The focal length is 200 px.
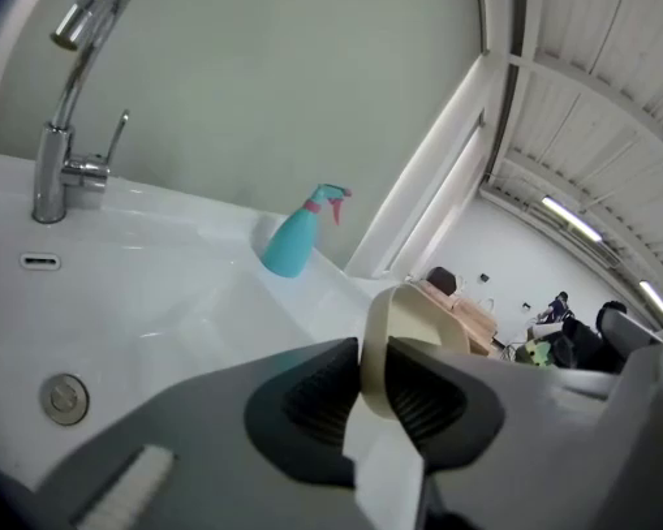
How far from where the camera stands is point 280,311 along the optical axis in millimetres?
300

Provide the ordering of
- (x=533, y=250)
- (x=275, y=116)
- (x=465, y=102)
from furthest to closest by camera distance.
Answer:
(x=533, y=250), (x=465, y=102), (x=275, y=116)

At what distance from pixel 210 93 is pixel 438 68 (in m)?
1.110

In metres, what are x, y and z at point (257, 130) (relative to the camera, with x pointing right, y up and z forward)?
(-0.200, 0.335, 0.426)

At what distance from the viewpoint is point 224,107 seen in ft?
1.107

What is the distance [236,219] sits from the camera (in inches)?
15.12

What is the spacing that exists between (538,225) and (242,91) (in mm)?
4560

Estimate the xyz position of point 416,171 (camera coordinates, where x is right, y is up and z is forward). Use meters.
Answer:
(0.538, 0.604, 1.098)

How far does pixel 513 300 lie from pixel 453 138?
389.2cm

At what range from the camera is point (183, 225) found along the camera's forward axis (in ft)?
0.954

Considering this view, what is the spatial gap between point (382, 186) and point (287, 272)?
909 millimetres

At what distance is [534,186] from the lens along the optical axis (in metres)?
2.072

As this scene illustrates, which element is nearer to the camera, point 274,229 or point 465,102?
point 274,229

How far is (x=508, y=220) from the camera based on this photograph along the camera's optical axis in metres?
2.988

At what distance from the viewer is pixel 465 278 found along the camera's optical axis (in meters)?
3.528

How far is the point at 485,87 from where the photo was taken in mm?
783

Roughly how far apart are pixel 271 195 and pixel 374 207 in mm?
727

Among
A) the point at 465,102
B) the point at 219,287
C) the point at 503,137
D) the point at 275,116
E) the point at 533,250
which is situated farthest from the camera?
the point at 533,250

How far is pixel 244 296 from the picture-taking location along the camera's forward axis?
31.1cm

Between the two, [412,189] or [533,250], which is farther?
[533,250]

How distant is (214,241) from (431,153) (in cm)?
129.5

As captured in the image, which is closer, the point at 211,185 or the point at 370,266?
the point at 211,185

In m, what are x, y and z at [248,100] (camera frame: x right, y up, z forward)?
(-0.209, 0.374, 0.358)
